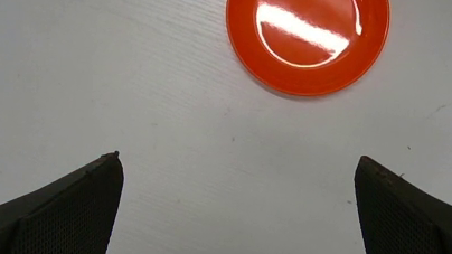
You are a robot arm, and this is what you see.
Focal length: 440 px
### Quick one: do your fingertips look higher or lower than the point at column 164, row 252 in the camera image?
In the camera image, the fingertips appear higher than the point at column 164, row 252.

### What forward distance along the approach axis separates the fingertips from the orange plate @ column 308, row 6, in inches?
10.4 inches or so.

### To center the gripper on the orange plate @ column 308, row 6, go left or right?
From what I can see, right.

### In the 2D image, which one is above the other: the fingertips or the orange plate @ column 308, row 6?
The orange plate @ column 308, row 6 appears above the fingertips in the 2D image.

